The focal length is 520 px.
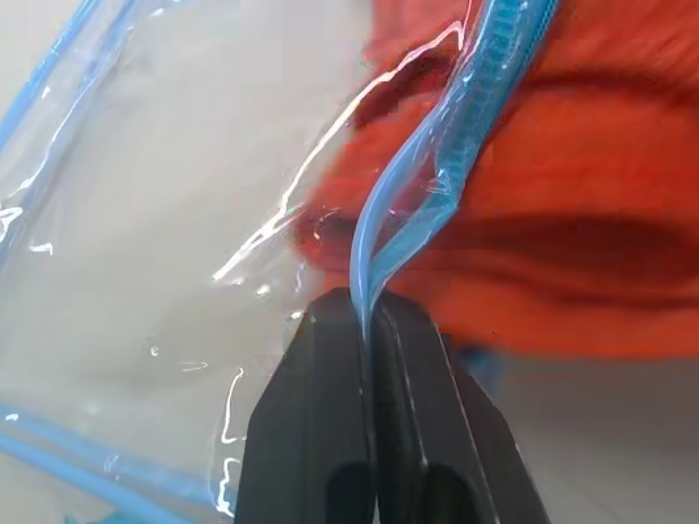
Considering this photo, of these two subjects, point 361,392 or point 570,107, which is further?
point 570,107

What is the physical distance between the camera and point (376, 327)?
0.256 ft

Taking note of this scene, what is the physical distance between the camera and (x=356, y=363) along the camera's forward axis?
67 mm

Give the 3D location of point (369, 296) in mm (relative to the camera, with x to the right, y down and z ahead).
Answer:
(3, 6, 84)

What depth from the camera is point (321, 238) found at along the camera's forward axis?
4.34 inches

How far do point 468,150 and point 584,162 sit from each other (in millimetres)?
20

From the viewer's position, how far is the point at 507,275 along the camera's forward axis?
0.322 feet

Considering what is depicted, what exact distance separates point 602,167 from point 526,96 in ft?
0.065

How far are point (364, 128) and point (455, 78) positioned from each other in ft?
0.078

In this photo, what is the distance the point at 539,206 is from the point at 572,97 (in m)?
0.021

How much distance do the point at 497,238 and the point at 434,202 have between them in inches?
0.52

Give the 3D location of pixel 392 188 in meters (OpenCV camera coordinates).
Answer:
(0.008, -0.013, 0.096)

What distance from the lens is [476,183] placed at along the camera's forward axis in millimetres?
96

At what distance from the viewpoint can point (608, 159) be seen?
0.087 m

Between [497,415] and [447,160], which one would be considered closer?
[497,415]

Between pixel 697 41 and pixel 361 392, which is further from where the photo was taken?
pixel 697 41

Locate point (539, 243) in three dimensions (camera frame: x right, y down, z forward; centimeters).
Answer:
(3.3, -0.3, 9.3)

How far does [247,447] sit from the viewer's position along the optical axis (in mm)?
61

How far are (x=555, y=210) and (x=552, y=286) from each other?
1.5cm

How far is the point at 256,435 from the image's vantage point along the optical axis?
0.062m

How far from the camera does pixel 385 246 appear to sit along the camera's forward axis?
9.3cm
